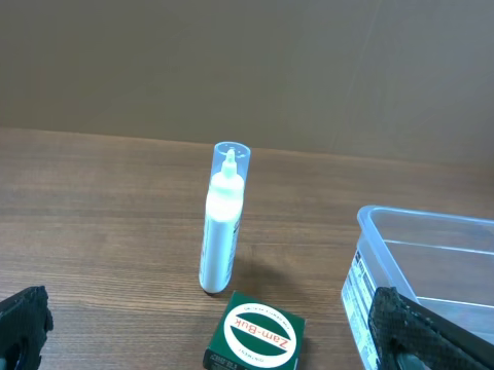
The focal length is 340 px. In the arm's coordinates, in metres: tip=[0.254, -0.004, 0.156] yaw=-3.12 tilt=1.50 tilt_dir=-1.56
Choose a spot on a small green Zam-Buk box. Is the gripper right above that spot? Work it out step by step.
Small green Zam-Buk box: pixel (257, 337)
Where the gripper would land: below the image
Error right in the image ≈ 0.052 m
Error up in the image ≈ 0.097 m
Image right, in the arm's axes = (cos(yaw), sin(yaw)) = (cos(-3.12), sin(-3.12)) = (-1.000, -0.022)
Image up, in the arm's axes = (-sin(yaw), cos(yaw)) = (0.022, -1.000)
Move = error right × image right + error up × image up = 0.052 × (-1.000, -0.022) + 0.097 × (0.022, -1.000) = (-0.050, -0.098) m
Goal = tip + move = (0.254, -0.004) + (-0.050, -0.098) = (0.204, -0.102) m
Distance to move = √((-0.050)² + (-0.098)²) = 0.110 m
Lined up (within 0.02 m)? 0.110 ≥ 0.02, so no
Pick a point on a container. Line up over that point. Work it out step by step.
Container: pixel (459, 261)
Where the gripper would land: below the image
Error right in the image ≈ 0.248 m
Error up in the image ≈ 0.169 m
Image right, in the arm's axes = (cos(yaw), sin(yaw)) = (cos(-3.12), sin(-3.12)) = (-1.000, -0.022)
Image up, in the arm's axes = (-sin(yaw), cos(yaw)) = (0.022, -1.000)
Move = error right × image right + error up × image up = 0.248 × (-1.000, -0.022) + 0.169 × (0.022, -1.000) = (-0.244, -0.174) m
Goal = tip + move = (0.254, -0.004) + (-0.244, -0.174) = (0.010, -0.178) m
Distance to move = √((-0.244)² + (-0.174)²) = 0.300 m
Already lined up (within 0.02 m)? 0.300 ≥ 0.02, so no
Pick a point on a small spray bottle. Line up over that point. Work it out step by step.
Small spray bottle: pixel (230, 163)
Where the gripper would land: below the image
Error right in the image ≈ 0.020 m
Error up in the image ≈ 0.178 m
Image right, in the arm's axes = (cos(yaw), sin(yaw)) = (cos(-3.12), sin(-3.12)) = (-1.000, -0.022)
Image up, in the arm's axes = (-sin(yaw), cos(yaw)) = (0.022, -1.000)
Move = error right × image right + error up × image up = 0.020 × (-1.000, -0.022) + 0.178 × (0.022, -1.000) = (-0.016, -0.178) m
Goal = tip + move = (0.254, -0.004) + (-0.016, -0.178) = (0.238, -0.182) m
Distance to move = √((-0.016)² + (-0.178)²) = 0.179 m
Already lined up (within 0.02 m)? 0.179 ≥ 0.02, so no
